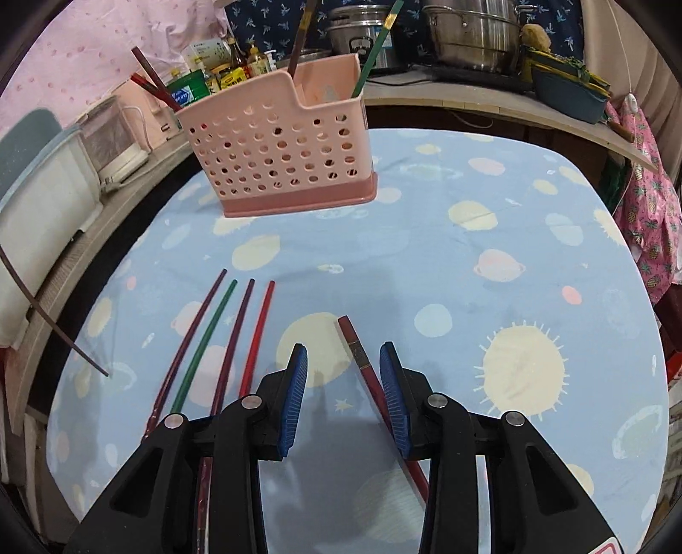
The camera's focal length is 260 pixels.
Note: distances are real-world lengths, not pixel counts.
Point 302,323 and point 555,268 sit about 206 mm from each other.
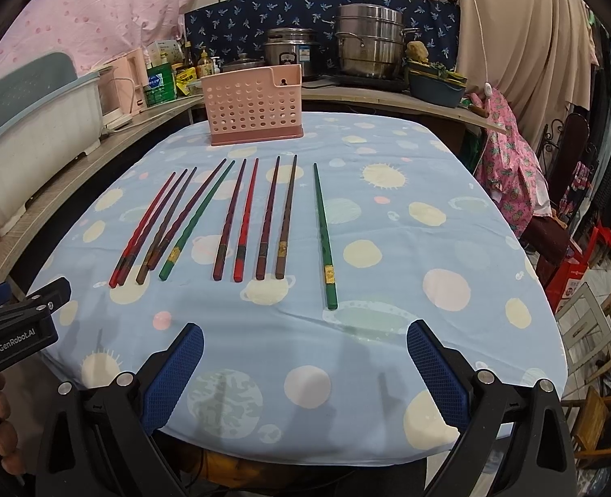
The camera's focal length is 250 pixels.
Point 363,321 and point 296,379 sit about 65 mm from each other.
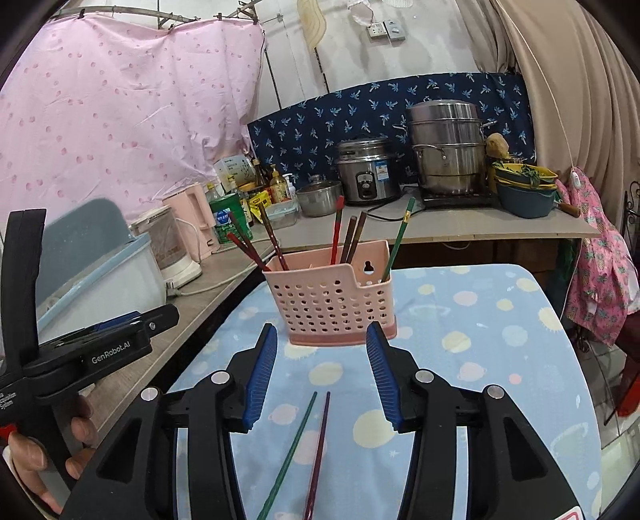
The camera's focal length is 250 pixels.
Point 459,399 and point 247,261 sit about 625 mm from each other.
